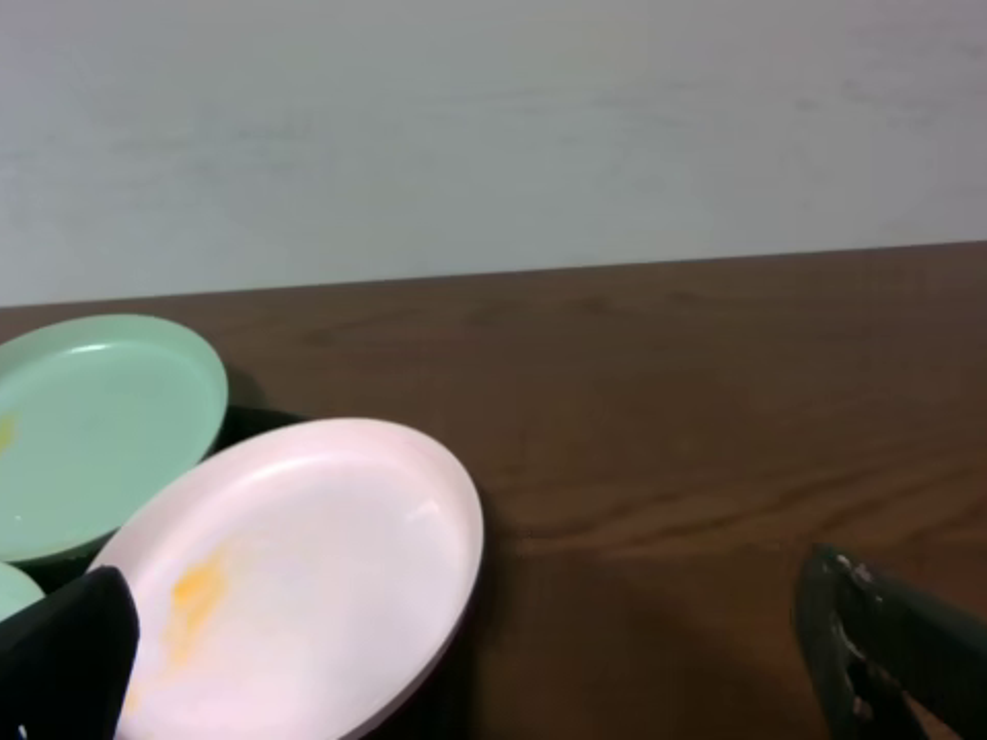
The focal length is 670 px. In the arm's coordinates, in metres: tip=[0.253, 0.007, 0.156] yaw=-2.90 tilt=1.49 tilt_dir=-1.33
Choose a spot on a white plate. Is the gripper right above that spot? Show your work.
White plate: at (307, 576)
Spot straight below the gripper: below the picture
Error right in the picture ≈ -0.076 m
Error up in the picture ≈ 0.153 m
Picture right, in the arm's axes = (cos(yaw), sin(yaw)) = (cos(-2.90), sin(-2.90)) = (-0.971, -0.239)
Picture up, in the arm's axes = (-sin(yaw), cos(yaw)) = (0.239, -0.971)
Move = error right × picture right + error up × picture up = -0.076 × (-0.971, -0.239) + 0.153 × (0.239, -0.971) = (0.110, -0.130) m
Goal = tip + move = (0.253, 0.007) + (0.110, -0.130) = (0.363, -0.123) m
Distance to move = √(0.110² + (-0.130)²) = 0.170 m
Lined up (within 0.02 m)? 0.170 ≥ 0.02, so no
